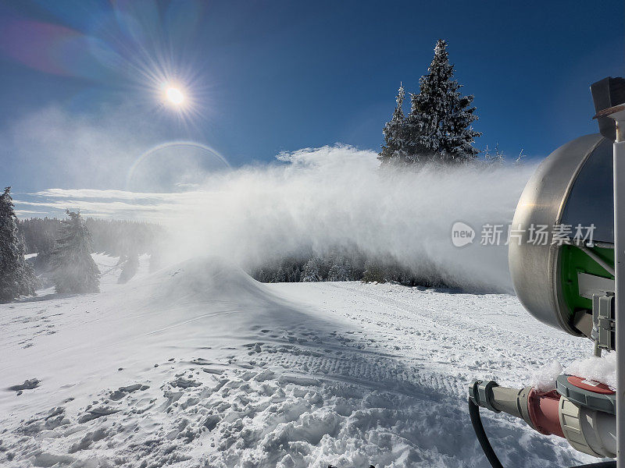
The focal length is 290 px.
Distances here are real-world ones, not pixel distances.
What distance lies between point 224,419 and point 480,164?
16111 millimetres

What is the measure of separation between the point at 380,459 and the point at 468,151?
15845 millimetres

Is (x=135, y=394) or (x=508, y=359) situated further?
(x=508, y=359)

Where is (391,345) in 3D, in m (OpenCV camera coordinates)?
(1.38, 1.95, 5.11)

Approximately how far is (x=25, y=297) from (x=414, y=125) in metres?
27.7

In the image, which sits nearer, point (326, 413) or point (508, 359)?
point (326, 413)

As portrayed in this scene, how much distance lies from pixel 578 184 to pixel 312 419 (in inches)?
112

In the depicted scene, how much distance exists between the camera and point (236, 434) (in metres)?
2.72

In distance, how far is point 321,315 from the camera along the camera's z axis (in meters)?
7.21

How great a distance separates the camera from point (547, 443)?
266cm

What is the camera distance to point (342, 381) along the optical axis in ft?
12.0

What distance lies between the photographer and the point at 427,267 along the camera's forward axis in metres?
13.8

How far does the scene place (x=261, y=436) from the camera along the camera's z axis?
2676 mm

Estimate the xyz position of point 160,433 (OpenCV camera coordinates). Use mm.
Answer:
(-1441, 1893, 2770)

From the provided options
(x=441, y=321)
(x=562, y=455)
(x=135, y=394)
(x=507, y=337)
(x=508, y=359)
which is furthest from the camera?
(x=441, y=321)

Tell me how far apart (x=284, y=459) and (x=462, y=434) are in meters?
1.68

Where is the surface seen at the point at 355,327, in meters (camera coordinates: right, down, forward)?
(0.92, 1.99, 6.17)

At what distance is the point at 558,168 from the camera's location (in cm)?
156

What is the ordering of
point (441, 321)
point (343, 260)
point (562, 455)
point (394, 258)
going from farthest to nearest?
point (343, 260), point (394, 258), point (441, 321), point (562, 455)

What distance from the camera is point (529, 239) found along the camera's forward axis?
5.40 feet

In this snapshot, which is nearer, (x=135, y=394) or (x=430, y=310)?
(x=135, y=394)

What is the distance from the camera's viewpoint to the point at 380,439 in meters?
2.64

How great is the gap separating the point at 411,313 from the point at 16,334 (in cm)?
962
